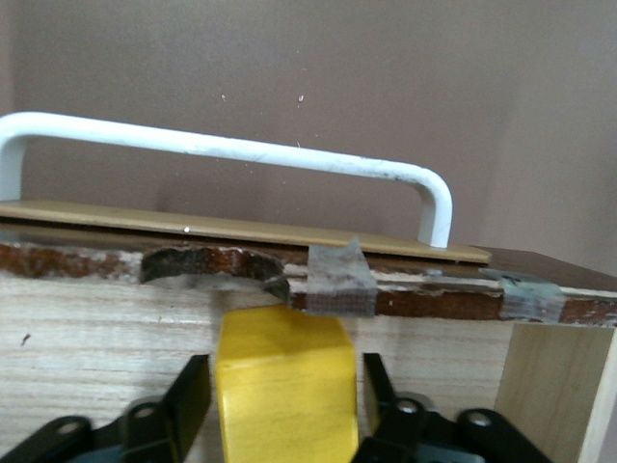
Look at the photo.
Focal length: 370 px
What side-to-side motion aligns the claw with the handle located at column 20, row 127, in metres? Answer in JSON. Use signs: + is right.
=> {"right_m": -0.080}
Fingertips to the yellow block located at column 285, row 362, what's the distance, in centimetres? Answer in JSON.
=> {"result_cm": 4.5}
